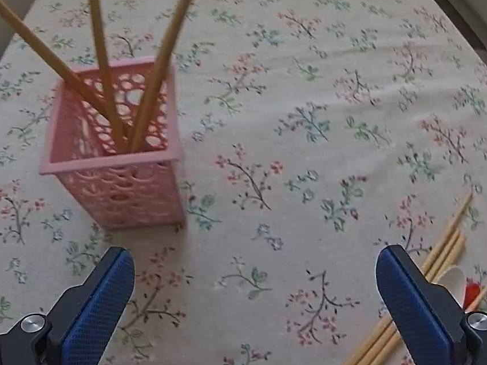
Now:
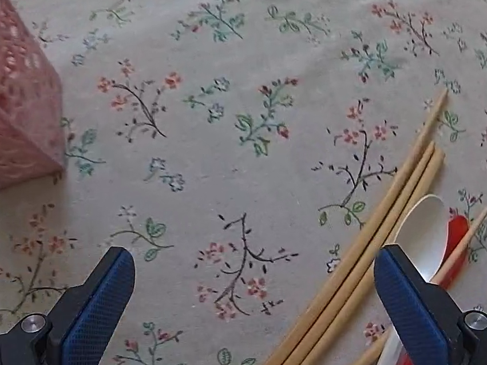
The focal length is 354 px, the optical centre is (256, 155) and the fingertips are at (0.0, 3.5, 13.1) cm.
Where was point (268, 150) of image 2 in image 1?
[343, 227]
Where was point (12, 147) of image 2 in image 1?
[162, 200]
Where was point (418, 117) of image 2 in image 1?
[449, 210]
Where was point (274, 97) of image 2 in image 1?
[349, 189]
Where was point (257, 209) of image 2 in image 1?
[334, 268]
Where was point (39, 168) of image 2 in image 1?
[168, 218]
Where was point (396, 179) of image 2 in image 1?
[430, 254]
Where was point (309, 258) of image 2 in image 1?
[367, 306]
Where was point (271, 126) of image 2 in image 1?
[346, 210]
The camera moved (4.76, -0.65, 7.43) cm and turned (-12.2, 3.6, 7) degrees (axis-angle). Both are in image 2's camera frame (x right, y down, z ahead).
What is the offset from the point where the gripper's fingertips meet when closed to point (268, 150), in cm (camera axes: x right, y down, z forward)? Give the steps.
In image 1: (343, 227)
Lens distortion: too large to triangulate
Estimated depth ≈ 20.1 cm
Right of the camera = (x - centre x) * depth / focal length = (268 - 256) * 20.1 / 354 = 0.7 cm
Down from the camera = (y - centre y) * depth / focal length = (150 - 155) * 20.1 / 354 = -0.3 cm
Offset = (right, down, depth) - fingertips = (0.7, -0.3, 20.1) - (0.0, 3.5, 13.1) = (0.7, -3.8, 7.0) cm
Between the fingers? no
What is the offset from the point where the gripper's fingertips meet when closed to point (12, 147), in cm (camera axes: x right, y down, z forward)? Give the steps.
In image 1: (162, 200)
Lens distortion: too large to triangulate
Estimated depth ≈ 14.4 cm
Right of the camera ≈ -12.0 cm
Down from the camera ≈ -0.4 cm
Offset = (right, down, depth) - fingertips = (-12.0, -0.4, 14.4) - (0.0, 3.5, 13.1) = (-12.0, -3.9, 1.3) cm
Between the fingers? no
